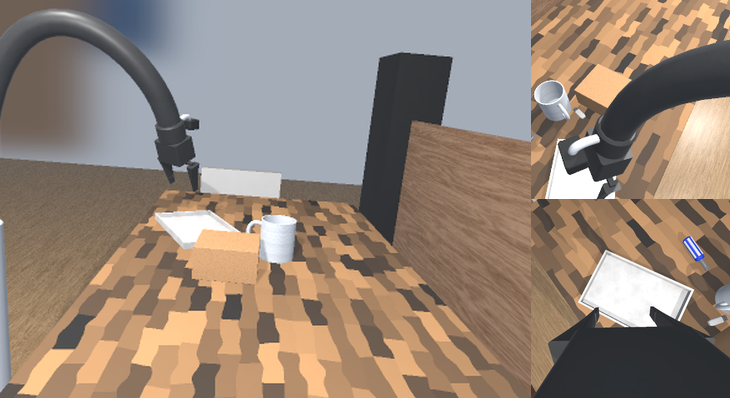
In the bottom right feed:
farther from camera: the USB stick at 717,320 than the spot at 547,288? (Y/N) N.
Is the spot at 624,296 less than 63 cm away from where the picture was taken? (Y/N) Y.
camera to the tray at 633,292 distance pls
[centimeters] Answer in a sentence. Seen from the camera, the tray at 633,292 lies at a depth of 26.1 cm.
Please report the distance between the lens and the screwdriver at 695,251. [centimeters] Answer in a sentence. The distance between the lens and the screwdriver at 695,251 is 26.7 cm.
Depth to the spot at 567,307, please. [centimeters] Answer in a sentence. The distance from the camera to the spot at 567,307 is 87.5 cm.
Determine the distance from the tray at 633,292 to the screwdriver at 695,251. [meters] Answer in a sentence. The real-world distance between the tray at 633,292 and the screwdriver at 695,251 is approximately 0.190 m.
